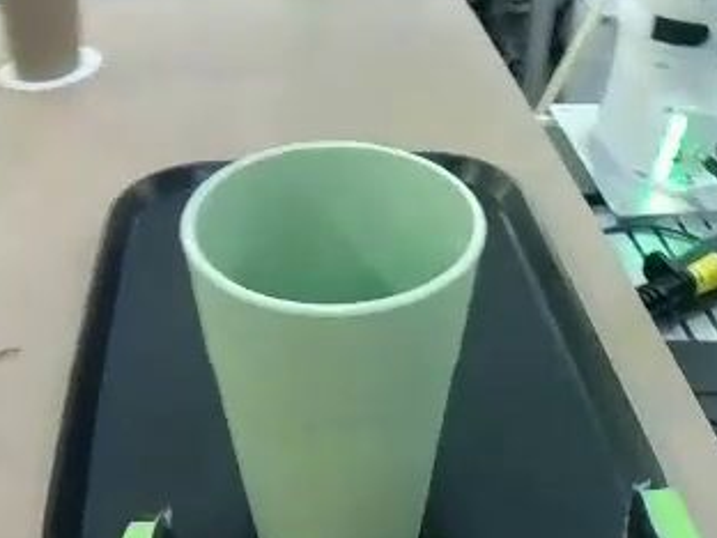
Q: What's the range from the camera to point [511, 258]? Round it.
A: About 0.49 metres
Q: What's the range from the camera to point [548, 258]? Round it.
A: About 0.47 metres
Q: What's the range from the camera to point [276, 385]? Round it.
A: About 0.22 metres
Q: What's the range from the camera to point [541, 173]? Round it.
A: About 0.58 metres
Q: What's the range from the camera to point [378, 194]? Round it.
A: About 0.28 metres
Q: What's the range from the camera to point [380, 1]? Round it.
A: About 0.87 metres
